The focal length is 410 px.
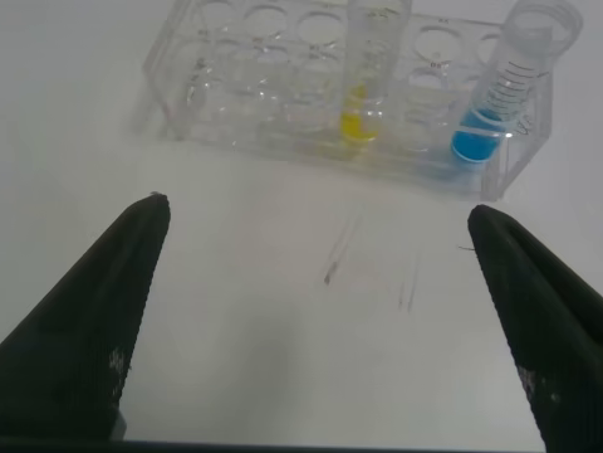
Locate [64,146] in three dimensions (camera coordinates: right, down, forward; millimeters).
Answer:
(-197, -66, 331)

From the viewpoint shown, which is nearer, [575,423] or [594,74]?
[575,423]

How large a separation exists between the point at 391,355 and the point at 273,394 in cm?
7.6

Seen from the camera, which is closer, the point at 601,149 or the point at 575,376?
the point at 575,376

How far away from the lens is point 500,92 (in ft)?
0.694

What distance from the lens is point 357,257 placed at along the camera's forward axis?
27.5 cm

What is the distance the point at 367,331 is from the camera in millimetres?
256

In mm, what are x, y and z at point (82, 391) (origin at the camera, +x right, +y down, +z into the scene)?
(-40, 30, 71)

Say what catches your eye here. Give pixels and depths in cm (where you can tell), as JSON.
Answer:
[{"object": "clear rack", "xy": [250, 88]}, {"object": "blue-tipped tube", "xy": [501, 95], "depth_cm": 21.3}]

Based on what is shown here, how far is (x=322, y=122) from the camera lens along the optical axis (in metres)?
0.308

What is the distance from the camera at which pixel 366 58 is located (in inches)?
8.59

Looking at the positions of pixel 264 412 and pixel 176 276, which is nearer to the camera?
pixel 264 412

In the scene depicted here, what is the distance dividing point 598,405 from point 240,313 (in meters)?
0.219

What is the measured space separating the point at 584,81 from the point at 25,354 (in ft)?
1.286

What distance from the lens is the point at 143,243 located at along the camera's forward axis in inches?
3.91

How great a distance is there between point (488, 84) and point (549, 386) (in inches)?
6.94

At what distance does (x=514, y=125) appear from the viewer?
0.233 metres

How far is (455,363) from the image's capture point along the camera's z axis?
0.245 meters
